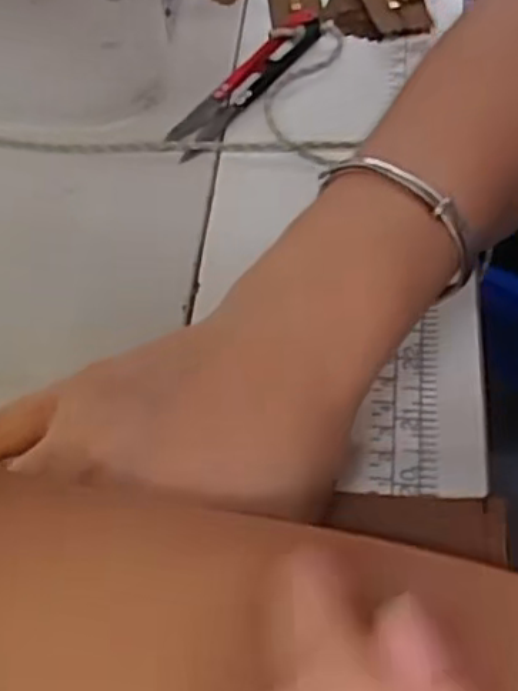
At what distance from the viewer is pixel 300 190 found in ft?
1.252

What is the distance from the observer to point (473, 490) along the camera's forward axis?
290 millimetres

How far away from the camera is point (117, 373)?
271mm

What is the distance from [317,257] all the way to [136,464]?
0.087 metres

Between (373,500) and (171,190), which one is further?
(171,190)

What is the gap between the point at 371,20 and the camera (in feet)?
1.382

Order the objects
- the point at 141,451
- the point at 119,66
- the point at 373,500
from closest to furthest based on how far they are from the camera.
the point at 141,451 < the point at 373,500 < the point at 119,66

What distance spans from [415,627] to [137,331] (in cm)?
18.2

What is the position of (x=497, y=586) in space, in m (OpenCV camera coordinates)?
(0.063, 0.064, 0.229)

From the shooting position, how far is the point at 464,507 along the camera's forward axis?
0.287m

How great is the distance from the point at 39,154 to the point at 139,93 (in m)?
0.055

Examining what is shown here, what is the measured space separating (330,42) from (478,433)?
0.216 m

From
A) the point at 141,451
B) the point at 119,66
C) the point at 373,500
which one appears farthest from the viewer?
the point at 119,66

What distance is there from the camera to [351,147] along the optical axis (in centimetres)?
37.9

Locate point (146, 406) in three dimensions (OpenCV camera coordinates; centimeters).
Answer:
(-3.4, 1.8, 25.3)

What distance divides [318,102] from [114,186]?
0.103m

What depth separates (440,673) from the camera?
0.611 feet

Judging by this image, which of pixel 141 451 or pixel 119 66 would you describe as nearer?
pixel 141 451

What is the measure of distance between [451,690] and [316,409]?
0.094 metres

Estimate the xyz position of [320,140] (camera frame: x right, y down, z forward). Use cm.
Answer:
(2.7, -9.1, 37.9)

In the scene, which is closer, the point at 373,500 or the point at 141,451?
the point at 141,451

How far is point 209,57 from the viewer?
0.422 meters

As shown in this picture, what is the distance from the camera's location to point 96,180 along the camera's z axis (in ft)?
1.258
